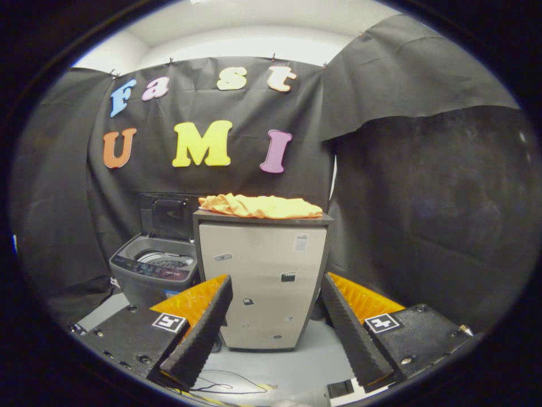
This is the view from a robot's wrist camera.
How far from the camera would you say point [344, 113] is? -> approx. 28.1 inches
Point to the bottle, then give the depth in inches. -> no bottle in this image
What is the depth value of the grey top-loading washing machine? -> approx. 13.2 inches
